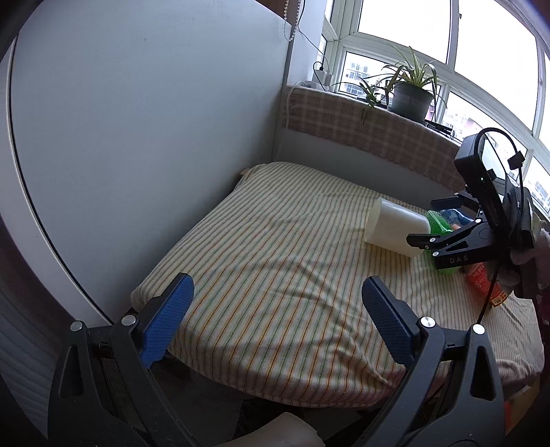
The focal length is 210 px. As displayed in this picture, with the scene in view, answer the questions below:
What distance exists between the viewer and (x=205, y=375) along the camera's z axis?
0.560 feet

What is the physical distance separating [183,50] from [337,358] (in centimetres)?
41.4

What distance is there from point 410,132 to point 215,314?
0.59 m

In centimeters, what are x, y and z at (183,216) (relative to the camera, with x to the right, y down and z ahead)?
(-17.0, -0.4, 36.3)

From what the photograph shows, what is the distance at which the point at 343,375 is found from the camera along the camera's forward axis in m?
0.15

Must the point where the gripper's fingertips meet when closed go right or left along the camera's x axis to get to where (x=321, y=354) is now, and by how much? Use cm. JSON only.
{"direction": "right", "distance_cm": 4.4}

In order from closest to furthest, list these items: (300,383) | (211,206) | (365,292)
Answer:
(365,292), (300,383), (211,206)

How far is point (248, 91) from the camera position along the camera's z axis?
0.40 m

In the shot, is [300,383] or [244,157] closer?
[300,383]

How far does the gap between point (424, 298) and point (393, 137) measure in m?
0.43

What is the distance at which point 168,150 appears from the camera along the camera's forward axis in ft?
0.90

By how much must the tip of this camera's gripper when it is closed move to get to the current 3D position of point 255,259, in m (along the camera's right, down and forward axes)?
(-0.024, 0.014, 0.122)

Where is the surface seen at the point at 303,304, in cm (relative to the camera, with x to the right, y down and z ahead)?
(3.0, 9.2, 21.2)

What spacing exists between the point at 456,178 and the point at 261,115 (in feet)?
1.90

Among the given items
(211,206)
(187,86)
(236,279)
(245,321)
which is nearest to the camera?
(245,321)

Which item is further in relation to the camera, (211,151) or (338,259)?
(211,151)

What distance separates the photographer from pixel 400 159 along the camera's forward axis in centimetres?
49.7

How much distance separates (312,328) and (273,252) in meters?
0.11

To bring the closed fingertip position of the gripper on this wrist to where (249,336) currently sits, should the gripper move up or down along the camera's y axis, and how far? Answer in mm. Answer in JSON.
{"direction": "down", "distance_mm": 76}

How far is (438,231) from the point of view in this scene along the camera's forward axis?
0.939 ft

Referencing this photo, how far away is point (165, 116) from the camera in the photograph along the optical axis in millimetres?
241

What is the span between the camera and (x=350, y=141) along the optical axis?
21.04 inches

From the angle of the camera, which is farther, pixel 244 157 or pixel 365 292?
pixel 244 157

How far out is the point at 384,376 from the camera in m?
0.15

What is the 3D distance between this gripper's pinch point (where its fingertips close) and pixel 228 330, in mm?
98

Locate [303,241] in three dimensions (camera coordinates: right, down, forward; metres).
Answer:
(0.038, 0.032, 0.293)

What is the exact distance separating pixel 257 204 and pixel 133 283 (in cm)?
25.3
